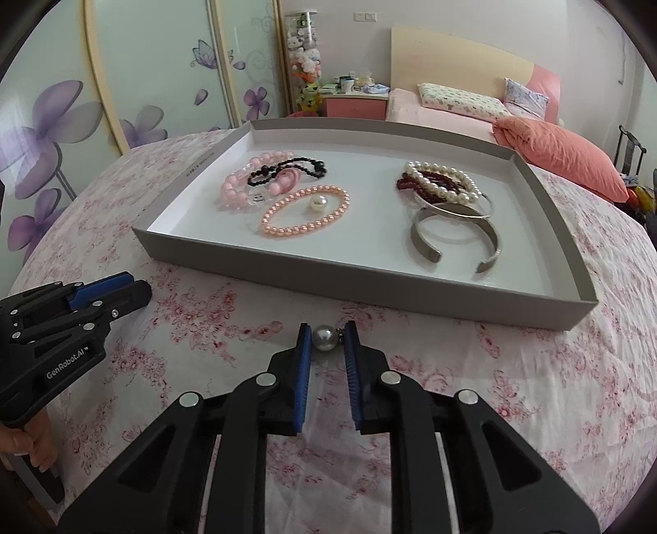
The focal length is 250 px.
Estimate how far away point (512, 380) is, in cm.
10.0
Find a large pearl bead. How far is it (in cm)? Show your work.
Position in the image: (325, 336)
Edges: (325, 325), (325, 351)
Size in the image = 351 - 325 = 26 px
Real size ≈ 1.3 cm
Distance = focal length × real size / size in the image = 250 × 1.3 / 26 = 12.5 cm
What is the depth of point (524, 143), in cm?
70.3
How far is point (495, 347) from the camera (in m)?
0.113
